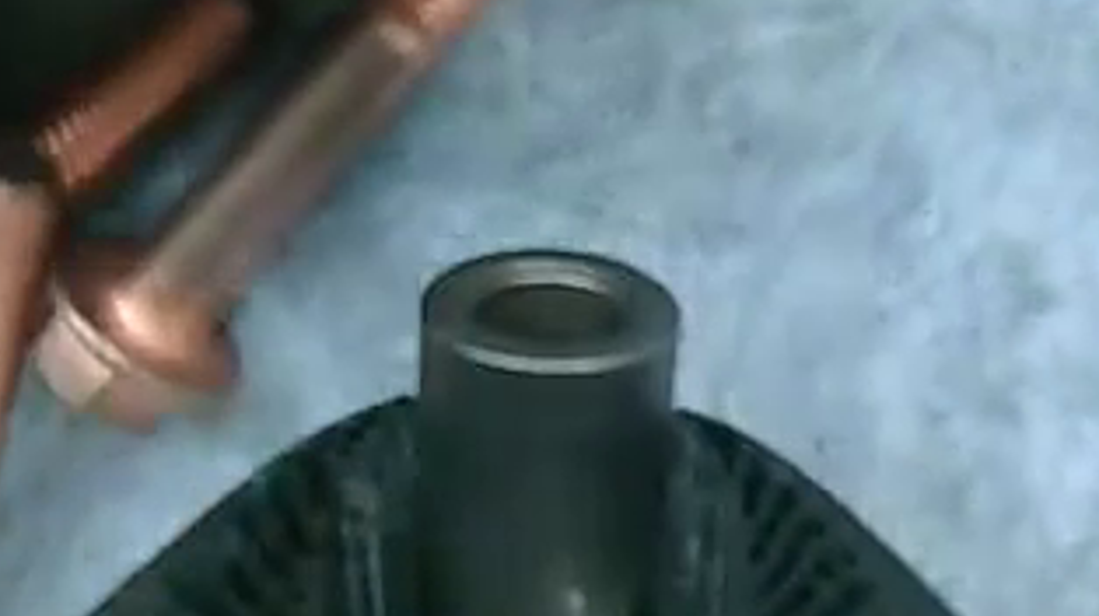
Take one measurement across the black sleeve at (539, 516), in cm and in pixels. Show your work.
Actual size ≈ 2.0 cm
Endpoints: (407, 503), (675, 531)
Size in pixels = √((675 - 407)² + (531 - 503)²) = 269 px
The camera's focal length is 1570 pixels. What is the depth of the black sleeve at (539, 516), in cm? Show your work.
Depth = focal length · actual size / size in pixels = 1570 · 2.0 / 269 = 11.7 cm
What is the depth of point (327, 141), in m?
0.143
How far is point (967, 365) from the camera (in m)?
0.151
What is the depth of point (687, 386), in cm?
15.4
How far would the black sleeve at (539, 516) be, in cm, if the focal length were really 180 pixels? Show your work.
Depth = focal length · actual size / size in pixels = 180 · 2.0 / 269 = 1.3 cm
